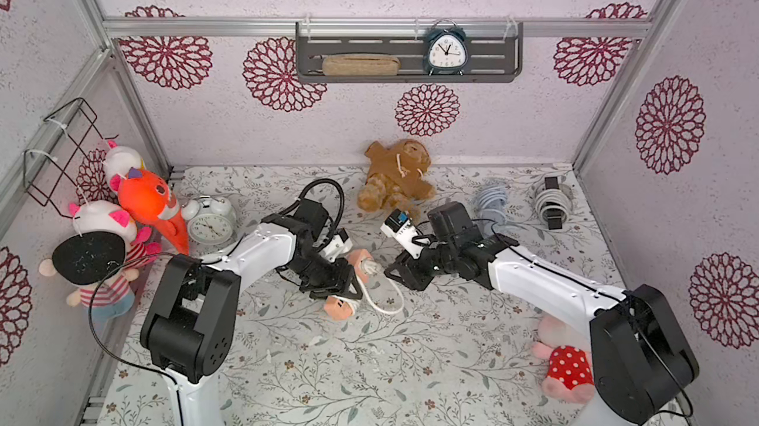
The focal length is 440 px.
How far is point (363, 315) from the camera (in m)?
0.954
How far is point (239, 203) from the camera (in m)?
1.161
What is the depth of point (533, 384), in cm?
86.2
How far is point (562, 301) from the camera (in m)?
0.541
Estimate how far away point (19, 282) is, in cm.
74.0
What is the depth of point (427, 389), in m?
0.854
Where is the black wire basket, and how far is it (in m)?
(54, 171), 0.769 m
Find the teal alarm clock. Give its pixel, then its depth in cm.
(445, 51), 91.5 cm
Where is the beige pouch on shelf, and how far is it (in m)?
(333, 65), 0.902 m
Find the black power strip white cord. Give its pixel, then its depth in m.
(553, 203), 1.063 m
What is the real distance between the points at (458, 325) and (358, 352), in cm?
22.4
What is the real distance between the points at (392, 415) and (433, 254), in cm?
31.9
